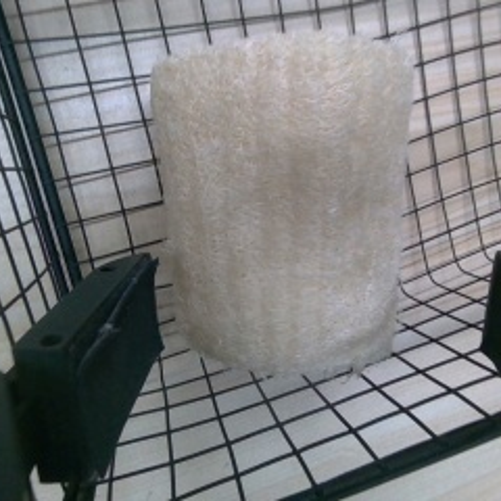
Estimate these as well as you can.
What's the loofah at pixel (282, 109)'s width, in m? I'd put it at 0.057 metres.
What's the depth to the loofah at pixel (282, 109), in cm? About 9.2 centimetres from the camera.
